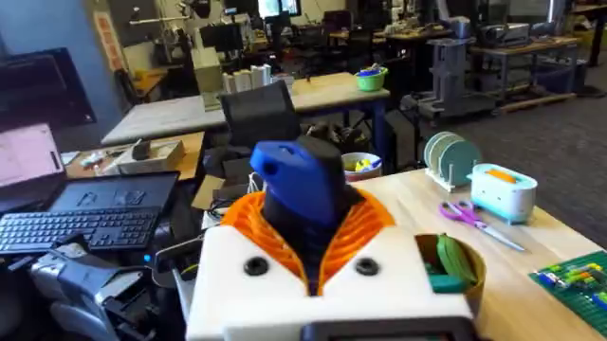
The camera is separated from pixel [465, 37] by 318.7 cm.
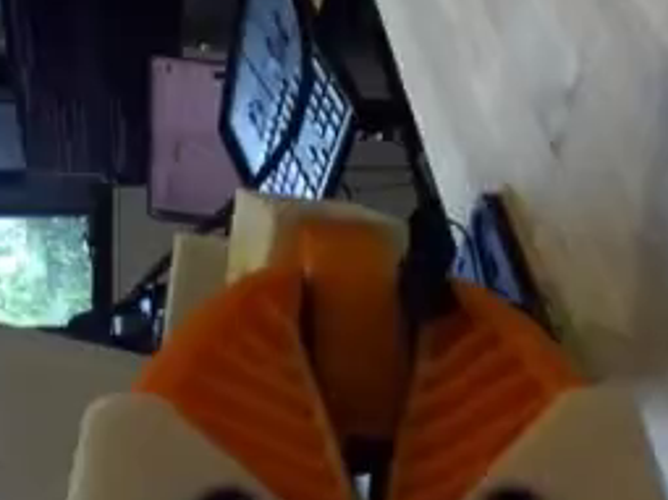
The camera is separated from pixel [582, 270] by 44.2 cm.
